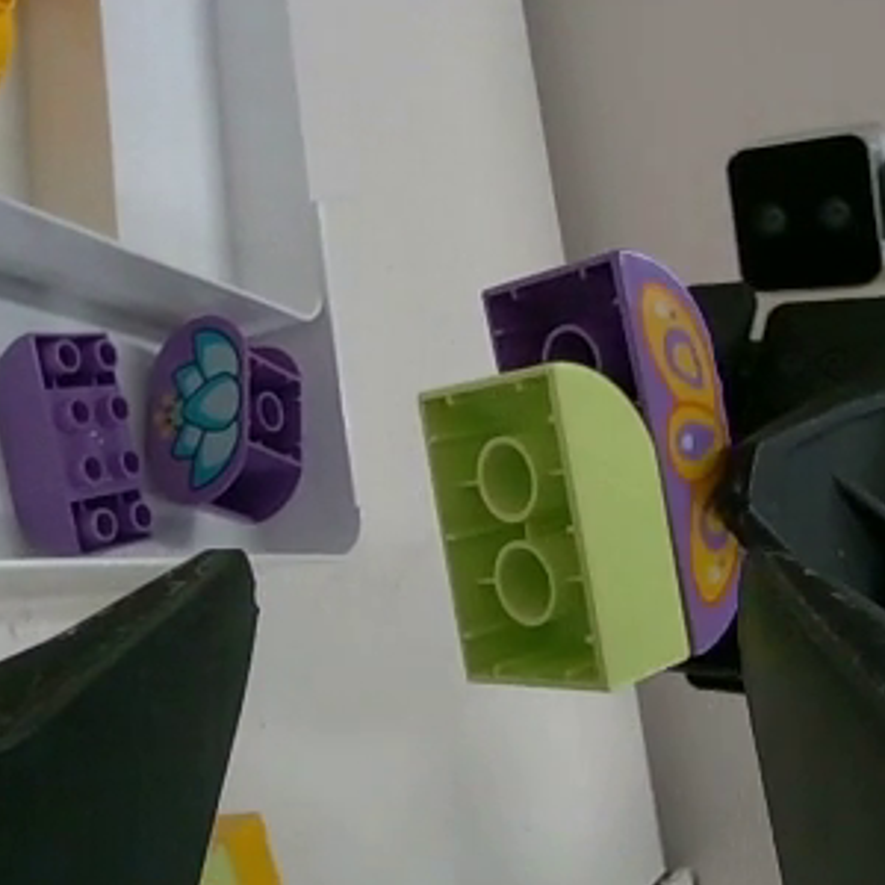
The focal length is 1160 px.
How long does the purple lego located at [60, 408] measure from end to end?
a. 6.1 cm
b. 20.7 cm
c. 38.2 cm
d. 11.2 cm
a.
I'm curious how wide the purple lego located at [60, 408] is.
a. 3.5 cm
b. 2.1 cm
a.
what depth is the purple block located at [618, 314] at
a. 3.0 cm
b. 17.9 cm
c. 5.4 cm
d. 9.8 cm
b.
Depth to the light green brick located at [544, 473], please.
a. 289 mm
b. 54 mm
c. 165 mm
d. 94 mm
c.
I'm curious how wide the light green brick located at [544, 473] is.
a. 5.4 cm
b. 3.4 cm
b.
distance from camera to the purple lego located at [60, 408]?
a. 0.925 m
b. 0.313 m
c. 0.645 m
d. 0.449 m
b.
